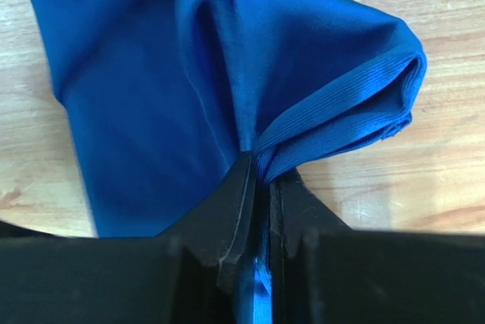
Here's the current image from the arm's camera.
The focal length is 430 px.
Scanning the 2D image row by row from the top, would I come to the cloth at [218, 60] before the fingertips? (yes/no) yes
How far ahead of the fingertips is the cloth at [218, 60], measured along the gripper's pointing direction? approx. 3 cm
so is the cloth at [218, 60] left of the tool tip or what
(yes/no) yes
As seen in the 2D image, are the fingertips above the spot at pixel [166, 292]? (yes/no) yes
